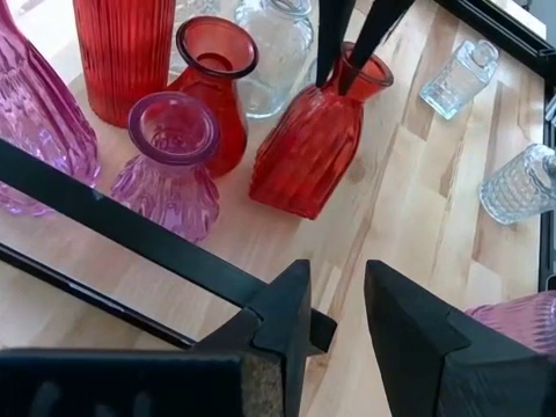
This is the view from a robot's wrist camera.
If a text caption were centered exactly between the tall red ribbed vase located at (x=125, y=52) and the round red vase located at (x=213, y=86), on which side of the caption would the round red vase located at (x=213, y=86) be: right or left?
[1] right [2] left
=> [1] right
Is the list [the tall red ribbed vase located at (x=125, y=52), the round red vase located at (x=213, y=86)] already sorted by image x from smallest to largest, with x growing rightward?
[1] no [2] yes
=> [2] yes
